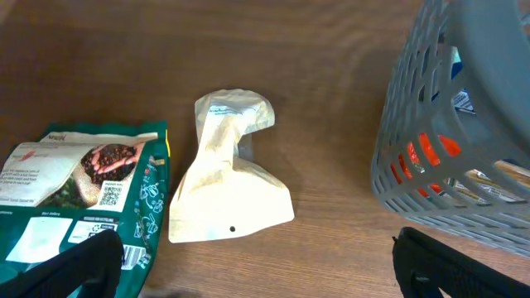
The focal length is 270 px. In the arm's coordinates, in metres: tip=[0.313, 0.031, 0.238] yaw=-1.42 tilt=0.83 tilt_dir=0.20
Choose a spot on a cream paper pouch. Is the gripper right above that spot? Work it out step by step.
Cream paper pouch: at (230, 202)
Going straight down, the gripper lands at: (276, 250)
Error right in the picture ~ -0.053 m
Error up in the picture ~ 0.053 m
Picture right, in the arm's axes = (cos(yaw), sin(yaw)) = (cos(-1.42), sin(-1.42)) = (0.150, -0.989)
Picture up, in the arm's axes = (-sin(yaw), cos(yaw)) = (0.989, 0.150)
Move = error right * picture right + error up * picture up = -0.053 * (0.150, -0.989) + 0.053 * (0.989, 0.150) = (0.044, 0.060) m
Goal = tip + move = (0.313, 0.031) + (0.044, 0.060) = (0.357, 0.091) m
Length of the move = sqrt(0.044**2 + 0.060**2) = 0.074 m
Lined up (within 0.02 m)? 0.074 >= 0.02, so no
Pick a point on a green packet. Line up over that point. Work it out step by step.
Green packet: at (85, 178)
Going straight down, the gripper lands at: (276, 250)
Error right in the picture ~ -0.213 m
Error up in the picture ~ 0.074 m
Picture right, in the arm's axes = (cos(yaw), sin(yaw)) = (cos(-1.42), sin(-1.42)) = (0.150, -0.989)
Picture up, in the arm's axes = (-sin(yaw), cos(yaw)) = (0.989, 0.150)
Move = error right * picture right + error up * picture up = -0.213 * (0.150, -0.989) + 0.074 * (0.989, 0.150) = (0.041, 0.222) m
Goal = tip + move = (0.313, 0.031) + (0.041, 0.222) = (0.354, 0.253) m
Length of the move = sqrt(0.041**2 + 0.222**2) = 0.226 m
Lined up already (within 0.02 m)? 0.226 >= 0.02, so no
